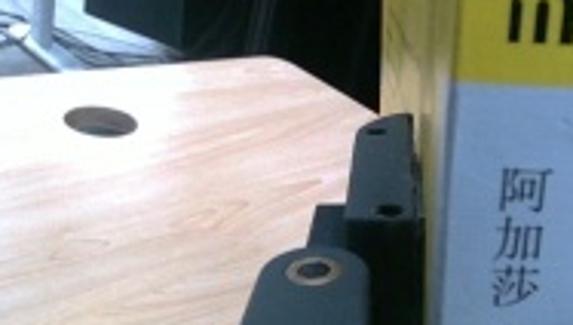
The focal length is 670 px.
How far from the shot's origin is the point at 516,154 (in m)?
0.066

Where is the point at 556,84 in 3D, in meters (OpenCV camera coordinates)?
(0.027, -0.008, 0.063)

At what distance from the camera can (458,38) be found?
0.064 m

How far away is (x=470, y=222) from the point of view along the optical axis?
0.069 metres

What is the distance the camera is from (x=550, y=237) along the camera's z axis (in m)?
0.068

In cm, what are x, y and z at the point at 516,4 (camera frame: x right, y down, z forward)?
(2.2, -1.5, 6.2)

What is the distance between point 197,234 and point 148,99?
0.626ft

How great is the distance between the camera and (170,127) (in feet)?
1.768

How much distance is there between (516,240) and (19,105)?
49.9 centimetres

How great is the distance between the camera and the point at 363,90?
1716 mm

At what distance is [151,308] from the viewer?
1.166 feet

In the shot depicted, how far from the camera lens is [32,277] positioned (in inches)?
14.20

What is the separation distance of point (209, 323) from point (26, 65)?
1905 millimetres

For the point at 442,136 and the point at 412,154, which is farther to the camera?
the point at 412,154

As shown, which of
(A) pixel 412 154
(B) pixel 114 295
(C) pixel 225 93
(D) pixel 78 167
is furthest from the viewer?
(C) pixel 225 93

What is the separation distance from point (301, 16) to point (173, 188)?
4.451ft

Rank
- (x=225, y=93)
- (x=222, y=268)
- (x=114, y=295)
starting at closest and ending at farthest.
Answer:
1. (x=114, y=295)
2. (x=222, y=268)
3. (x=225, y=93)

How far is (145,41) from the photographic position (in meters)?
2.241

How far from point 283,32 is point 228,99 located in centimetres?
117.3

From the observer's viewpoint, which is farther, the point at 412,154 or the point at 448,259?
the point at 412,154

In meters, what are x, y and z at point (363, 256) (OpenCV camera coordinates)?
(0.010, 0.012, 0.085)

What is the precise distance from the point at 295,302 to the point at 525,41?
0.120 ft

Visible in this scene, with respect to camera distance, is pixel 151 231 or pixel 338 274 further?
pixel 151 231
